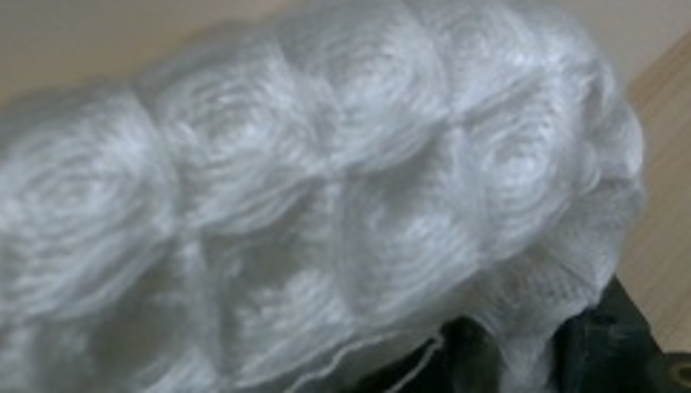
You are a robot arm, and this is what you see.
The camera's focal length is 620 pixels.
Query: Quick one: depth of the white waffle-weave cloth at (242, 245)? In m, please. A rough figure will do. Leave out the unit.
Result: 0.06
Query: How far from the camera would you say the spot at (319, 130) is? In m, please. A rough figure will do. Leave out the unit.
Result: 0.06
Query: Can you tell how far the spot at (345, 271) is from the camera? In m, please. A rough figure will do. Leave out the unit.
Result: 0.07
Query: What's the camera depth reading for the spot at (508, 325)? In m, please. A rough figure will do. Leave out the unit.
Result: 0.08
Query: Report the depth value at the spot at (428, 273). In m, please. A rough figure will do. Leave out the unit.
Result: 0.07
